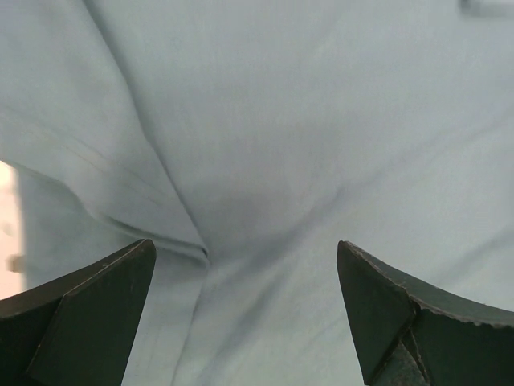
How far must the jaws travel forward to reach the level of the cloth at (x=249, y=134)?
About 7.4 cm.
